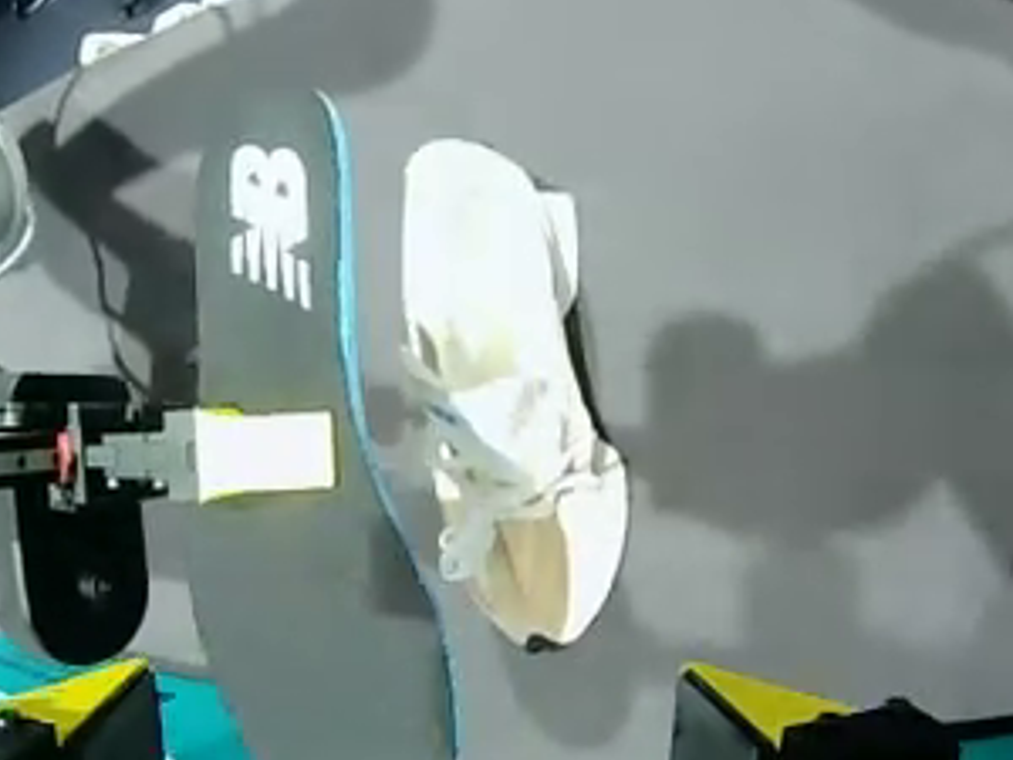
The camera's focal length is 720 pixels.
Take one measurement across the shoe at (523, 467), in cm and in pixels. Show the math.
Real size ≈ 27.5 cm
Edge pixels: (470, 143), (553, 643)
Size in the image = √((553 - 470)² + (643 - 143)²) = 507 px
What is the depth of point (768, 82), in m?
0.40
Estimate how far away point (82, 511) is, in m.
0.24
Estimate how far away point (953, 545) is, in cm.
34.8
